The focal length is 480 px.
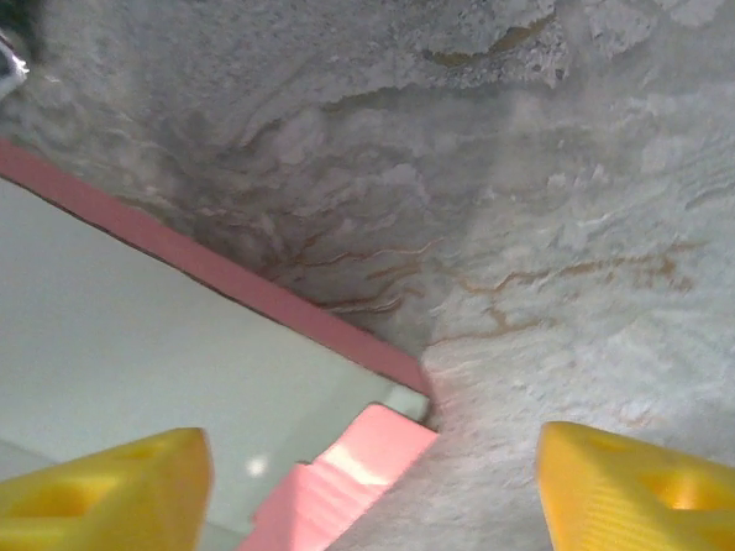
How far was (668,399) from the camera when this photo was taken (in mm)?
145

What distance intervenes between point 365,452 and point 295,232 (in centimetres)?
8.6

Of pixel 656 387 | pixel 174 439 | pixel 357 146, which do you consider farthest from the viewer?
pixel 357 146

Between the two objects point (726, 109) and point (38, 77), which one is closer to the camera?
point (726, 109)

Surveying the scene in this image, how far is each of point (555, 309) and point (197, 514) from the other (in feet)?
0.384

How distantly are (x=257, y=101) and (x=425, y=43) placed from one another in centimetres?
6.9

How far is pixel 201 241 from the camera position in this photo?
8.33 inches

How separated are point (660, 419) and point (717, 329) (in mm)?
33

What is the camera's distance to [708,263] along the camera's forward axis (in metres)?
0.133

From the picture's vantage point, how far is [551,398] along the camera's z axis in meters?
0.161

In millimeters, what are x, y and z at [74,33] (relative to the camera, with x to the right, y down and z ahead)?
(-134, -110, 217)

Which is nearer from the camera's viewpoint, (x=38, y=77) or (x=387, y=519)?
(x=387, y=519)

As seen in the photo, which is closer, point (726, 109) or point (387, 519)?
point (726, 109)

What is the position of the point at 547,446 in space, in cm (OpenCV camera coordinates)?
(3.4, 3.2, 9.1)

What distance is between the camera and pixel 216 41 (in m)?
0.186

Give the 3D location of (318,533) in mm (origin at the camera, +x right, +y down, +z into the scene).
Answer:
(-17, 91, 171)

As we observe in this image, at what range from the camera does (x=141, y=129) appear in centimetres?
21.2

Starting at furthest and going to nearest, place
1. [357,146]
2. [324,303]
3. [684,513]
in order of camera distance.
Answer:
[324,303], [357,146], [684,513]

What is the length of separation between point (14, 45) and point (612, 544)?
285 mm

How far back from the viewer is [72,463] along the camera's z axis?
7.7 centimetres

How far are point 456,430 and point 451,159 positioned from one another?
98 millimetres

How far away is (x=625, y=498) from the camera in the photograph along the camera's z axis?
0.065 metres

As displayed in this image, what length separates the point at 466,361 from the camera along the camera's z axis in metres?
0.171
